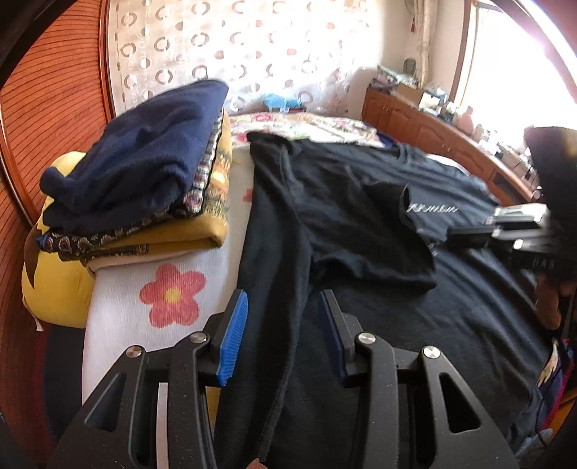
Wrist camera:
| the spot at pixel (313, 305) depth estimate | 15 cm. |
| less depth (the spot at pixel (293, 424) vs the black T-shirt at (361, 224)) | The spot at pixel (293, 424). |
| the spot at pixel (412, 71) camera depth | 142 cm. |
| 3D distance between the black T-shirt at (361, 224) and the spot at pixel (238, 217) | 12 cm. |
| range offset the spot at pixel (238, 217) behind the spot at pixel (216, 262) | 4 cm. |
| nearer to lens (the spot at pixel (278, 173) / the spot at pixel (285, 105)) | The spot at pixel (278, 173). |
